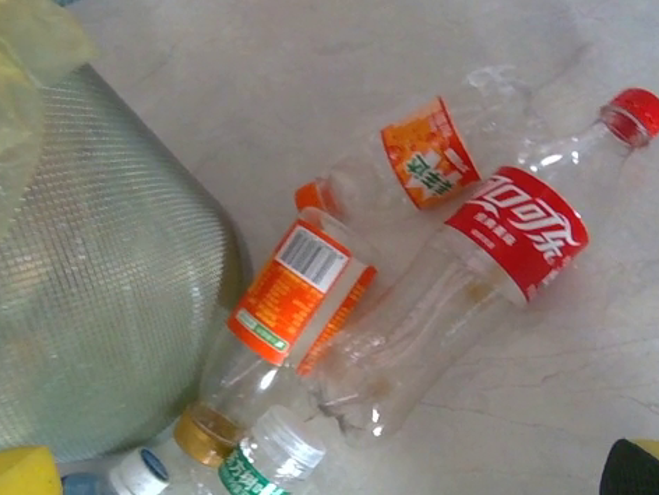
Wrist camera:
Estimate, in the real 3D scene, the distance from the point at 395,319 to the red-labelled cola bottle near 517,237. 9.3 cm
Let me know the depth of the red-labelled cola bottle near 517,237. 27.3 cm
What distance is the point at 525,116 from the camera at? 31.9 cm
